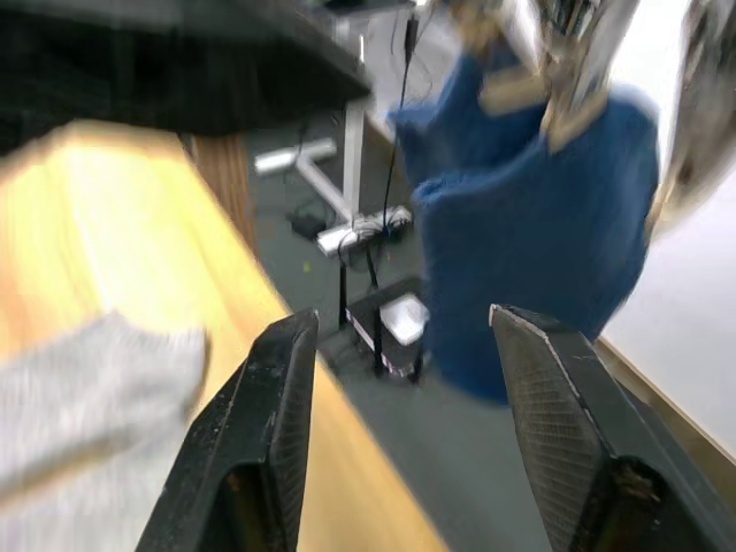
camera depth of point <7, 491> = 205 mm
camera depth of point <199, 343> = 269 mm
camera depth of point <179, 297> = 301 mm
